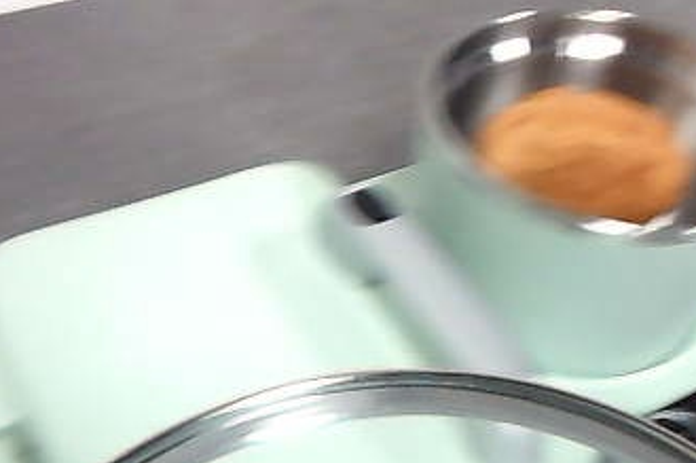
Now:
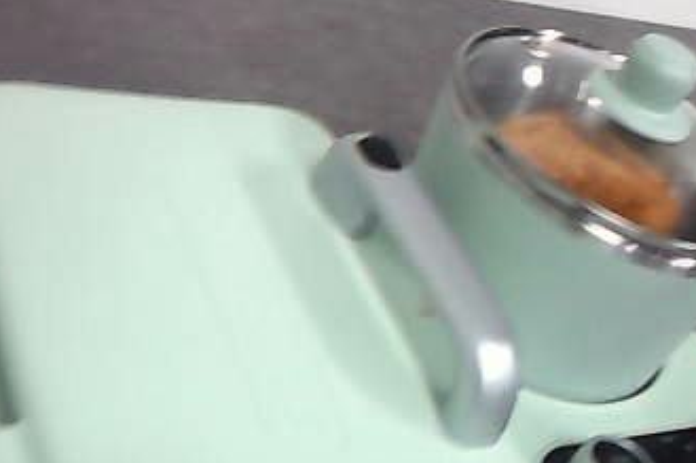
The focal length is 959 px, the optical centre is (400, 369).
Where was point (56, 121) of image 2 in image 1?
[67, 264]
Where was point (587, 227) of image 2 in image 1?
[588, 227]
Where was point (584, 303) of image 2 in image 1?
[600, 294]
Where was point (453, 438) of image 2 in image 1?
out of view
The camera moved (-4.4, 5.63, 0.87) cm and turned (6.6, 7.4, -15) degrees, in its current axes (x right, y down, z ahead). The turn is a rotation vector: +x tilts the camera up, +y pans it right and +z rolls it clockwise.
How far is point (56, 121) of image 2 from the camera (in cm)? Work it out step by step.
Match in image 1: (67, 264)
Lens distortion: small
Corrected for the turn = (67, 264) rotated by (-6.6, -7.4, 15) degrees = (-46, 269)
Disparity in y = 269 - 121 = 148 px
Pixels from centre = 269 - 369 = -100 px
Depth = (focal length * move down - pixels from centre * move ahead) / disparity = (959 * 5.63 - (-100) * 0.87) / 148 = (5399.17 - (-87)) / 148 = 5486.17 / 148 = 37.1 cm
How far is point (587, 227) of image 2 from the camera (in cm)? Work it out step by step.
Match in image 1: (588, 227)
Lens distortion: small
Corrected for the turn = (588, 227) rotated by (-6.6, -7.4, 15) degrees = (477, 375)
Disparity in y = 375 - 227 = 148 px
Pixels from centre = 375 - 369 = 6 px
Depth = (focal length * move down - pixels from centre * move ahead) / disparity = (959 * 5.63 - 6 * 0.87) / 148 = (5399.17 - 5.22) / 148 = 5393.95 / 148 = 36.4 cm
